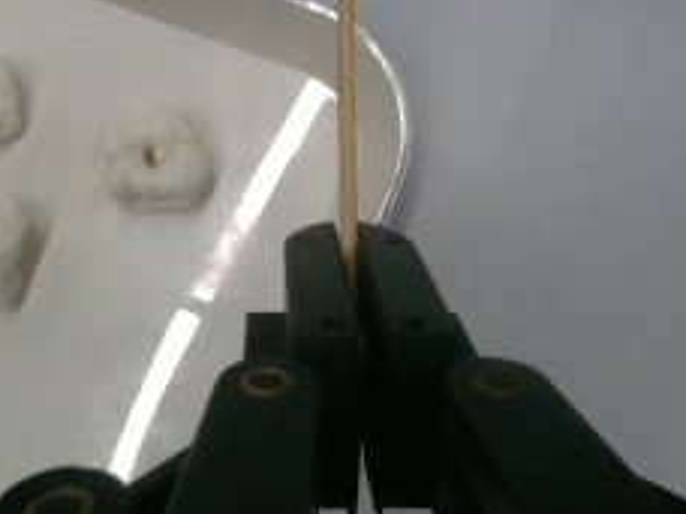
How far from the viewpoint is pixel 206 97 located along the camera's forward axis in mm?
146

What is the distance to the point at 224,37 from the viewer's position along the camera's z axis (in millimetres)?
146

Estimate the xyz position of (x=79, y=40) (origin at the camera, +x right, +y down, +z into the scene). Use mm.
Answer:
(-62, -51, 148)

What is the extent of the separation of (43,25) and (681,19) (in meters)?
0.147

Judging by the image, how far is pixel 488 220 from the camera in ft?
0.471

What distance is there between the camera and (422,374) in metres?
0.075

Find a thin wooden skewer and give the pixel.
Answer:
(350,61)

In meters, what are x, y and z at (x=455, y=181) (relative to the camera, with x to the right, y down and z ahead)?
(0.024, -0.016, 0.145)

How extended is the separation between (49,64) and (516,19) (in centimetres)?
10.9

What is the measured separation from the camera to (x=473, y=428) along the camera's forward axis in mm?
64

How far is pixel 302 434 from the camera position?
62 millimetres

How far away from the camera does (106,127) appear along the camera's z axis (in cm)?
14.4

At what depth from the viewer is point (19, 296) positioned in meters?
0.138

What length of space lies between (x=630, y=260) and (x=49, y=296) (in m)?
0.124

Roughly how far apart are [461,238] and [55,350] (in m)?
0.091
